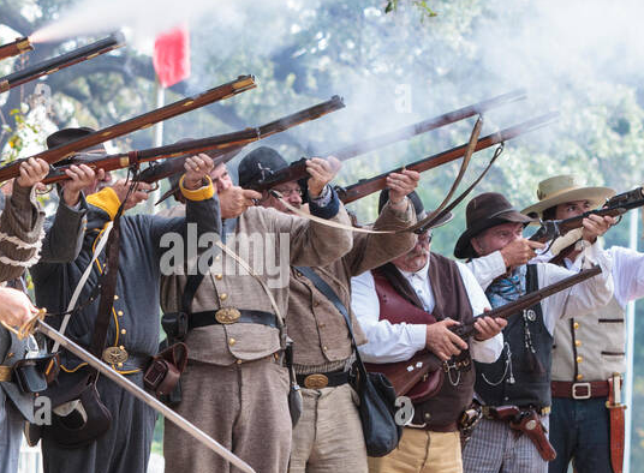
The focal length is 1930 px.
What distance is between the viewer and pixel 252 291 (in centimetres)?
828

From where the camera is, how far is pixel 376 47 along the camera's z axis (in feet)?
96.4

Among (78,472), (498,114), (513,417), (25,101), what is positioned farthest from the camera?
(498,114)

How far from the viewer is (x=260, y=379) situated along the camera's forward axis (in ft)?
27.0

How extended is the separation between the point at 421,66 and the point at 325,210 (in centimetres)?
1998

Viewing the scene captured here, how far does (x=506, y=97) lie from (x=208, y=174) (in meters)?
2.15

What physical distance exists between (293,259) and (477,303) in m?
1.27

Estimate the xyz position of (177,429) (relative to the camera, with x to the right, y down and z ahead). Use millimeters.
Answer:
(-607, 808, 8040)

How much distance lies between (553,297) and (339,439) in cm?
169

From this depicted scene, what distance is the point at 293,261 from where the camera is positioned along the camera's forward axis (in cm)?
841

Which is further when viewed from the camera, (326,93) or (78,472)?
(326,93)

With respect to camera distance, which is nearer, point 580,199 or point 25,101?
point 580,199

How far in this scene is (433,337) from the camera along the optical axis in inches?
350

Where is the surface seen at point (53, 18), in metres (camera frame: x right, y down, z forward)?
(-4.37, -3.55, 31.34)

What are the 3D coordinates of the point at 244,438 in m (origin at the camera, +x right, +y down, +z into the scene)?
(-0.33, 0.86, 8.19)

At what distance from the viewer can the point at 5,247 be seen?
24.5ft

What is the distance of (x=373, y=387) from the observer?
28.3ft

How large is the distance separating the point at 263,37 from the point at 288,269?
21.7 meters

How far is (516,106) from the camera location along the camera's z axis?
1055 inches

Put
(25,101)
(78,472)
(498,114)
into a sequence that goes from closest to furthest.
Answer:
1. (78,472)
2. (25,101)
3. (498,114)

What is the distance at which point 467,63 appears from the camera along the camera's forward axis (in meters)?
27.8

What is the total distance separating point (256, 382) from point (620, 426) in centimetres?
234

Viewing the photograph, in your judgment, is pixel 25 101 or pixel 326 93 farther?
pixel 326 93
